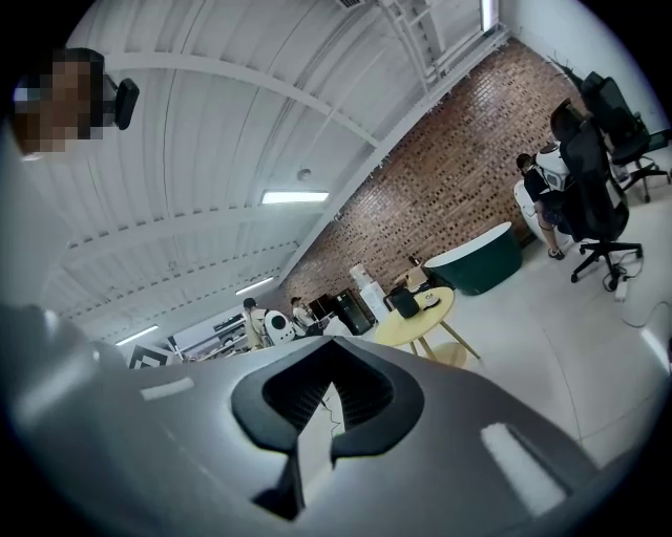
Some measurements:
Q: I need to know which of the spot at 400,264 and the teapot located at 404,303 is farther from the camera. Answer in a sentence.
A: Ranking the spot at 400,264 and the teapot located at 404,303 by depth, the farther comes out as the spot at 400,264.
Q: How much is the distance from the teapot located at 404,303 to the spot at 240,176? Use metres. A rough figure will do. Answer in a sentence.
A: Taking depth into account, the teapot located at 404,303 and the spot at 240,176 are 2.2 m apart.
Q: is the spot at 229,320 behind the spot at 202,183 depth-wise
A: yes
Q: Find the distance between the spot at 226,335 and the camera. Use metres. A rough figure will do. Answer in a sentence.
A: Looking through the camera, the spot at 226,335 is about 4.6 m away.
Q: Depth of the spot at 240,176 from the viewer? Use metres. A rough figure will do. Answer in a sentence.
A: From the viewpoint of this photo, the spot at 240,176 is 1.7 m away.
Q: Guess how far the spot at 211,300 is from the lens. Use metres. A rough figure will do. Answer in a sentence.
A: Relative to the camera, the spot at 211,300 sits at a depth of 4.0 m.
